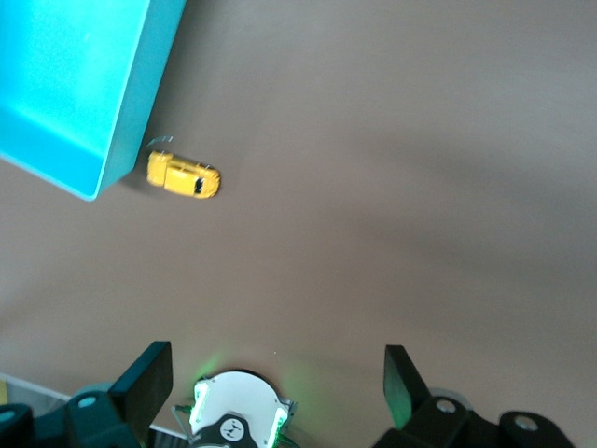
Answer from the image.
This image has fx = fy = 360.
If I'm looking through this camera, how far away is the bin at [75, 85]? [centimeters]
51.4 cm
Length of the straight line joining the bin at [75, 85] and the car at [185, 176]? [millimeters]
206 mm
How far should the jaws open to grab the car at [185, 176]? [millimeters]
52 mm
